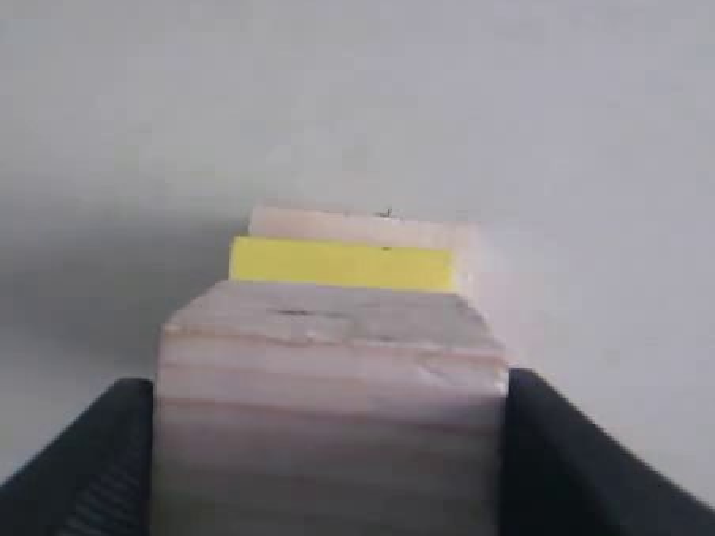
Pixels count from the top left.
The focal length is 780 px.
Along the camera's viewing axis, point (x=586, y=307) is 13.3 in out.
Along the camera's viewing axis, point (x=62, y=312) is 14.3 in out.
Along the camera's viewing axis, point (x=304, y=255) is 8.3 in out.
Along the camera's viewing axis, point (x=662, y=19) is 13.1 in out.
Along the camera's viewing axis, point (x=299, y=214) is 10.6 in out.
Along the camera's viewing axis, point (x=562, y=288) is 13.3 in out.
